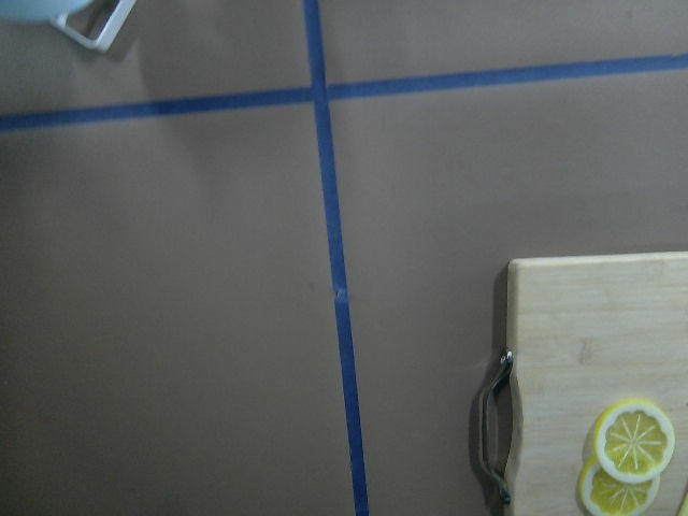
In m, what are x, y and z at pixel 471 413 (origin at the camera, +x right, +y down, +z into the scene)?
(0.092, 0.110, 0.362)

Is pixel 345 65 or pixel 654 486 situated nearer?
pixel 345 65

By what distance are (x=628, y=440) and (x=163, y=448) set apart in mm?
328

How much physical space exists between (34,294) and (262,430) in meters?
0.18

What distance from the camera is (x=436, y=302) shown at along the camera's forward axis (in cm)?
35.0

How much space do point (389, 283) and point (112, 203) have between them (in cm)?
19.4

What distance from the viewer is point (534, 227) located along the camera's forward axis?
34.4cm

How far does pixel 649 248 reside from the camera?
1.140 ft

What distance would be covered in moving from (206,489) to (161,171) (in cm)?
23.1

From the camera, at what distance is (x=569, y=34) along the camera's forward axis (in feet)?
1.07

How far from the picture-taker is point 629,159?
1.111 ft

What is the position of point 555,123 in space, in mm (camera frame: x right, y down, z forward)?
(141, -92, 334)

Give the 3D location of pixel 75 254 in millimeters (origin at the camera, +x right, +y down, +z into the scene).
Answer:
(-182, -5, 338)

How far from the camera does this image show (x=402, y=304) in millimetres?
350

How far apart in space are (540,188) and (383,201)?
10.7cm

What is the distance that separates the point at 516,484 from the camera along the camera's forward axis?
0.35 m

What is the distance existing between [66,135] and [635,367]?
413 mm

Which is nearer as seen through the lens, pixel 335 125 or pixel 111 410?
pixel 335 125

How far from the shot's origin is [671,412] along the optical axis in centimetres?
35.0

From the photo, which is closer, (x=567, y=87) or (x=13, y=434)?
(x=567, y=87)

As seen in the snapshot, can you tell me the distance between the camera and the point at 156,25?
0.32 meters
